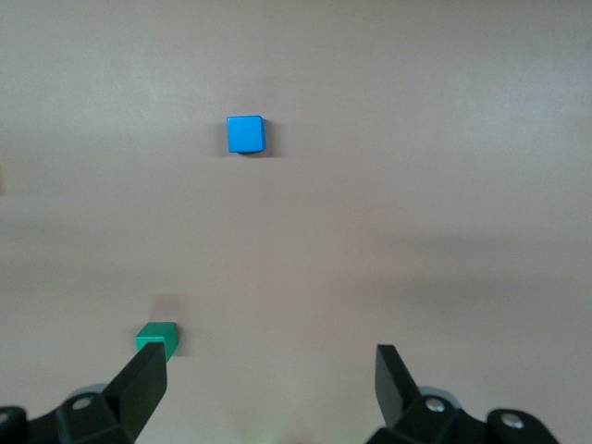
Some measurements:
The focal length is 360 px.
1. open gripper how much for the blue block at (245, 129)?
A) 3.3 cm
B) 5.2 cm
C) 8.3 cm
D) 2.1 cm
B)
